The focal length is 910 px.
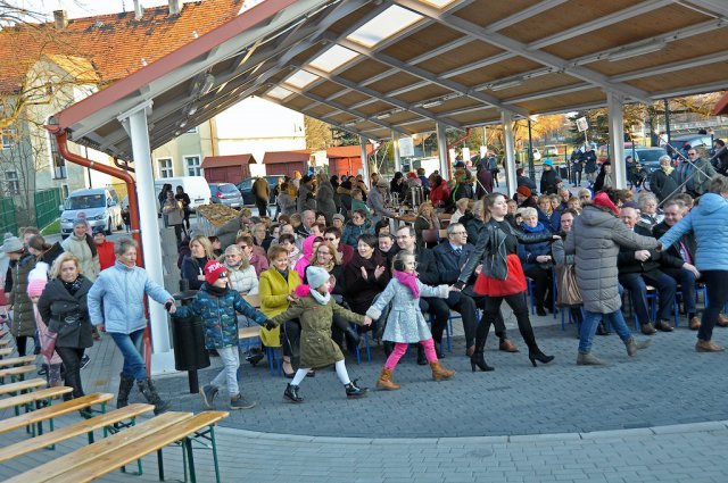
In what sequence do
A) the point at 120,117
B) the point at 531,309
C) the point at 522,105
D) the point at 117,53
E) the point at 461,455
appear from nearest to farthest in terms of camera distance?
the point at 461,455 < the point at 120,117 < the point at 531,309 < the point at 522,105 < the point at 117,53

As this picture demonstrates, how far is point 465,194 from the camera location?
20.3 meters

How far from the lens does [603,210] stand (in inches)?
358

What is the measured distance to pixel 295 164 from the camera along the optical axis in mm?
57875

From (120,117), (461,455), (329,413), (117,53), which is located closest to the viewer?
(461,455)

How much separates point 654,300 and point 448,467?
215 inches

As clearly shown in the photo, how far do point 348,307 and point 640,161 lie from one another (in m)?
29.6

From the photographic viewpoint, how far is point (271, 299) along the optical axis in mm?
9586

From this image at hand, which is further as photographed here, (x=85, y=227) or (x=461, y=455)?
(x=85, y=227)

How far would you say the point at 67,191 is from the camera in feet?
184

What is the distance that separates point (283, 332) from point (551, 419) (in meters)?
3.40

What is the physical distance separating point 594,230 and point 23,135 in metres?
19.2

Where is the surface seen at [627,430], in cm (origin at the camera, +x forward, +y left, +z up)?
(695, -201, -144)

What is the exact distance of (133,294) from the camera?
342 inches

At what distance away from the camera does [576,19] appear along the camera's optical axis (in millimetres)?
14328

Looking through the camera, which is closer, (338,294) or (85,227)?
(338,294)

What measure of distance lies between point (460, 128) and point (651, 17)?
13.6m

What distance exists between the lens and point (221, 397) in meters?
9.29

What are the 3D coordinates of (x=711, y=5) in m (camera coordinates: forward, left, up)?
(11.84, -4.51, 3.07)

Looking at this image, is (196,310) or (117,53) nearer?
(196,310)

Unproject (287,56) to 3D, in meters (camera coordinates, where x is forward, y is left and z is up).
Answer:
(17.81, 1.50, 3.62)

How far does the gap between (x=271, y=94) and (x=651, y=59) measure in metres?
16.9

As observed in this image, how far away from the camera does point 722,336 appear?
32.4ft
